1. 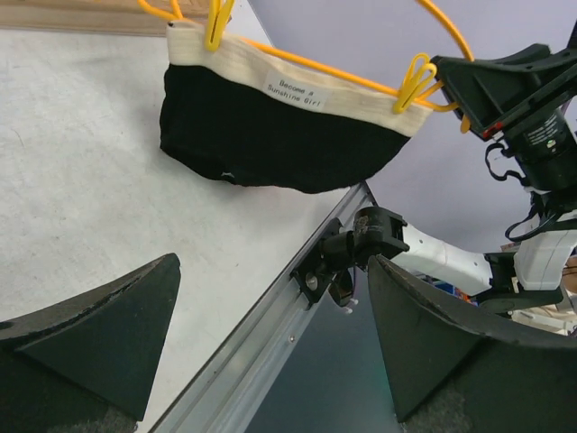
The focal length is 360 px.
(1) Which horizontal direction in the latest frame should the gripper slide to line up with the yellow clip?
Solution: right
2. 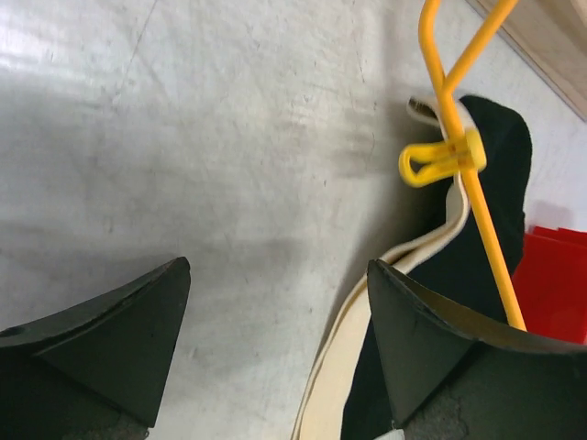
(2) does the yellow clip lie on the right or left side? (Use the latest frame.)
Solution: right
